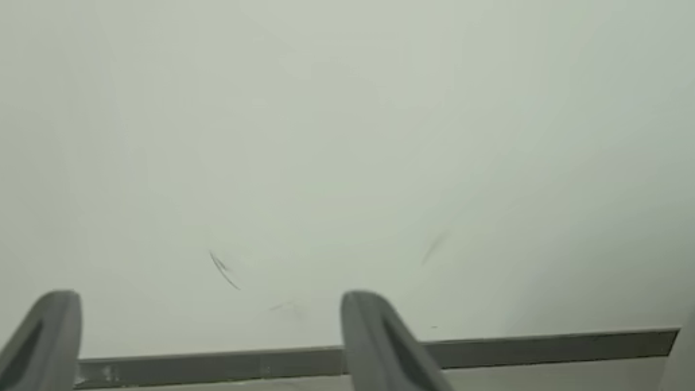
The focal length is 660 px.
Q1. Measure the point at (x=443, y=326) to the point at (x=628, y=116), straight line.
A) 13.9 inches
B) 52.7 inches
C) 7.1 inches
D) 27.0 inches
A1. A) 13.9 inches

Q2. distance the point at (x=10, y=382) and the point at (x=287, y=92)
A) 41.0 inches
B) 28.0 inches
A2. B) 28.0 inches

Q3. Give the depth of the point at (x=287, y=92) relative to the camera.
A) 30.5 inches
B) 14.2 inches
C) 140.4 inches
D) 65.5 inches
A3. A) 30.5 inches

Q4. How far does the camera sit from the point at (x=10, y=382)?
A) 13.1 inches
B) 3.1 inches
C) 5.0 inches
D) 8.1 inches
A4. B) 3.1 inches

